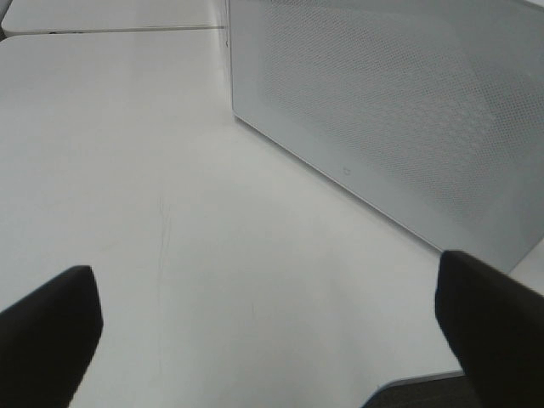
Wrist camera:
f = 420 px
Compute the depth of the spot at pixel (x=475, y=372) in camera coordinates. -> About 10.4 cm
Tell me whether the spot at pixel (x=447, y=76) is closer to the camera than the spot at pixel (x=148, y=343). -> Yep
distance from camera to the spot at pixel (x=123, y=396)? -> About 32.7 cm
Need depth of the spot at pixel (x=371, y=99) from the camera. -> About 35.3 cm
